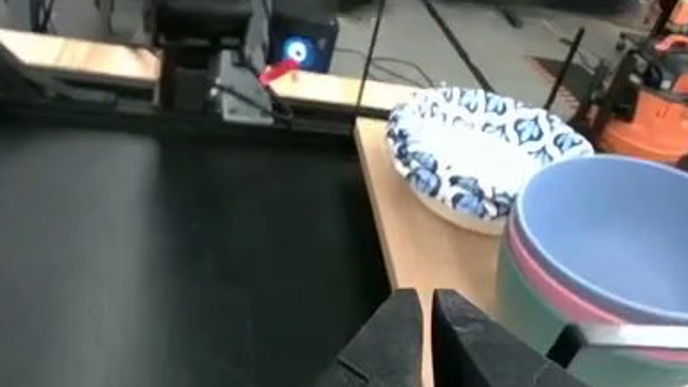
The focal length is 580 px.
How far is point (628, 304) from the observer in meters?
0.260

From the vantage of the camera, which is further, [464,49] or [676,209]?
[464,49]

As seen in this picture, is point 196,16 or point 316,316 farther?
point 196,16

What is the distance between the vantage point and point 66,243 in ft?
1.429

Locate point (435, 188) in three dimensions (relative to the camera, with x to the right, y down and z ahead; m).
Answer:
(0.067, -0.004, 0.417)

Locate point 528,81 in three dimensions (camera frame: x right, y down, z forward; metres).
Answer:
(1.039, -0.628, 3.224)

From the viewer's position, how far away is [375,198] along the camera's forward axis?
0.477m

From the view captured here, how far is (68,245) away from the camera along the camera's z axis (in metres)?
0.434

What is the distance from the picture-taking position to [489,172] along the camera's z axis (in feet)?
1.715

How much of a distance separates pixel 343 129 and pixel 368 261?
0.658ft

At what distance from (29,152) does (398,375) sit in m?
0.528

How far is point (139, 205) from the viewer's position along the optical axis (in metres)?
0.486

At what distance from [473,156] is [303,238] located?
0.174 metres

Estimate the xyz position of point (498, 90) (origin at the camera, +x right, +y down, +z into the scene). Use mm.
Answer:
(808, -537, 3008)

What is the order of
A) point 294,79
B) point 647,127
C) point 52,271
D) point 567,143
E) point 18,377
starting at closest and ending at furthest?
point 18,377
point 52,271
point 567,143
point 294,79
point 647,127

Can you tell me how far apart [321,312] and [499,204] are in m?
0.151

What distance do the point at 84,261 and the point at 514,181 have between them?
355 millimetres

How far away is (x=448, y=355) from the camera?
0.281 ft

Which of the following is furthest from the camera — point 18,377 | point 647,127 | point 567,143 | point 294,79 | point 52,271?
point 647,127

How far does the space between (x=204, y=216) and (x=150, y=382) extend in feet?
0.557

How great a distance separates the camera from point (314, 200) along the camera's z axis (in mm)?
542

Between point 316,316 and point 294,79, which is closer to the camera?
point 316,316

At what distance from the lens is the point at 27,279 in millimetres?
401
